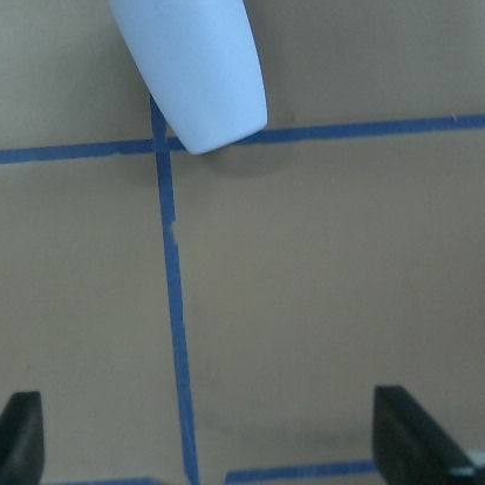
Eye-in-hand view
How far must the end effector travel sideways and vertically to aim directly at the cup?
0.3cm left, then 14.6cm up.
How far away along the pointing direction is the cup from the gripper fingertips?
~16.5cm.
